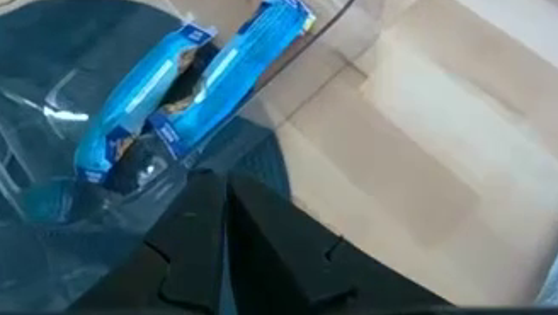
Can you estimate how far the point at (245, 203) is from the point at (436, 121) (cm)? 28.1 centimetres
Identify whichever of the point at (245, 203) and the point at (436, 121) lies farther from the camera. the point at (436, 121)
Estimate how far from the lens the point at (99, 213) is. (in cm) 36.6 centimetres
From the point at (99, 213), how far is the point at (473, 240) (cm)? 22.9 centimetres
